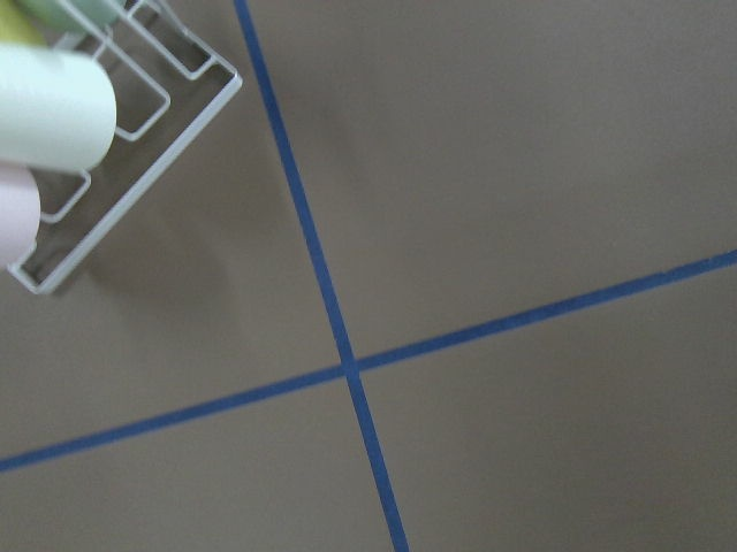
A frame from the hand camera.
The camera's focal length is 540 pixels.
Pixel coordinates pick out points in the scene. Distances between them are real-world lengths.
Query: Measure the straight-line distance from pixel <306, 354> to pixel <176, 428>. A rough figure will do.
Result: 11 cm
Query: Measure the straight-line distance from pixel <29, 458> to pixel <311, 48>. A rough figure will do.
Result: 39 cm
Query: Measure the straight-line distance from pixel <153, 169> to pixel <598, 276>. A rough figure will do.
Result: 35 cm
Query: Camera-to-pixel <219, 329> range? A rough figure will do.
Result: 41 cm
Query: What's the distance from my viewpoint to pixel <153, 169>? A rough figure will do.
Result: 43 cm
